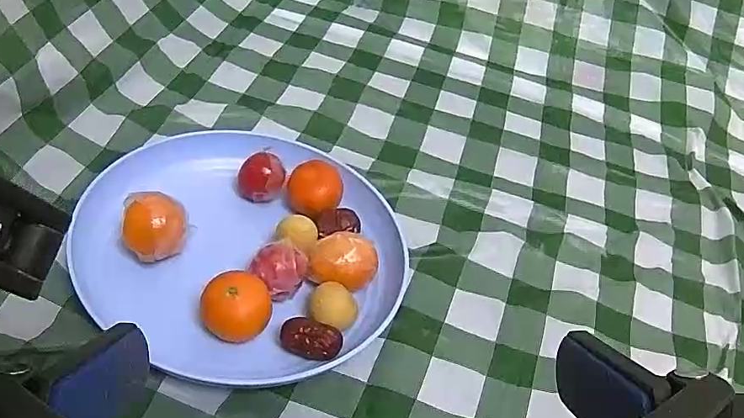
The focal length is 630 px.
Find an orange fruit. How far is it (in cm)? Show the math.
Position in the image: (234, 306)
Edge pixels: (200, 306), (272, 306)
Apparent size = 272 - 200 = 72 px
Physical size ~ 3.8 cm
Depth = focal length * physical size / apparent size = 630 * 3.8 / 72 = 33.2 cm
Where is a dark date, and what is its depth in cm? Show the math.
Position in the image: (305, 336)
Edge pixels: (280, 329), (340, 349)
Apparent size = sqrt((340 - 280)**2 + (349 - 329)**2) = 63 px
Physical size ~ 3.3 cm
Depth = focal length * physical size / apparent size = 630 * 3.3 / 63 = 33.0 cm
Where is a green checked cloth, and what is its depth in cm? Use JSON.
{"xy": [669, 40], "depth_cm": 59.6}
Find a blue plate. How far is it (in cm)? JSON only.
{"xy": [197, 166], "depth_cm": 41.6}
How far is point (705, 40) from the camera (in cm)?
58.9
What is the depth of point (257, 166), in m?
0.400
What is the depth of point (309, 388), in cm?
31.4
